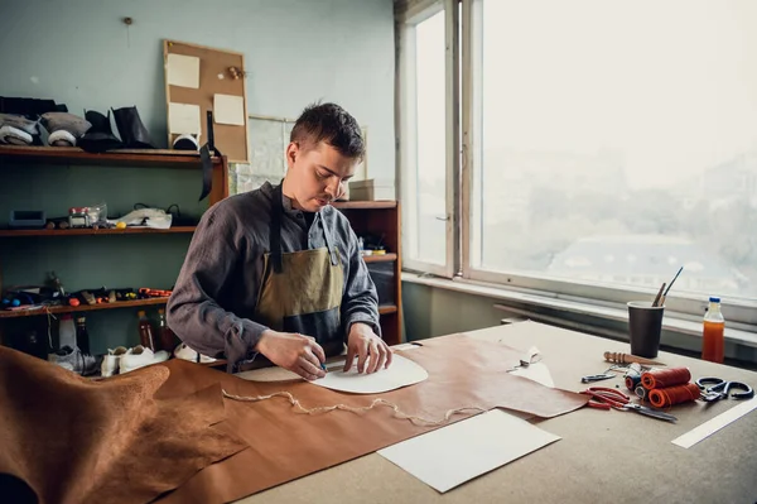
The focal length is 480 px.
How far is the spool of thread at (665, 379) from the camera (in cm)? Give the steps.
Opposite edges: (640, 381), (691, 375)
Real size: about 11.5 cm
Size in the image = sqrt((691 - 640)^2 + (381 - 375)^2) = 51 px
Distance from the camera = focal length * real size / size in the image = 480 * 11.5 / 51 = 108.2 cm
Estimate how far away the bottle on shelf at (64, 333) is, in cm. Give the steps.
Opposite edges: (66, 313), (65, 346)
Real size: about 16.2 cm
Size in the image = sqrt((66 - 65)^2 + (346 - 313)^2) = 33 px
Distance from the camera = focal length * real size / size in the image = 480 * 16.2 / 33 = 235.6 cm
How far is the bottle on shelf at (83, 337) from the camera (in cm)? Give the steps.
Opposite edges: (80, 315), (84, 354)
Real size: about 20.1 cm
Size in the image = sqrt((84 - 80)^2 + (354 - 315)^2) = 39 px
Distance from the camera = focal length * real size / size in the image = 480 * 20.1 / 39 = 247.4 cm
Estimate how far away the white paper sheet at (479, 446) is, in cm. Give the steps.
Opposite edges: (377, 451), (559, 437)
Real size: about 32.5 cm
Size in the image = sqrt((559 - 377)^2 + (451 - 437)^2) = 183 px
Distance from the camera = focal length * real size / size in the image = 480 * 32.5 / 183 = 85.2 cm
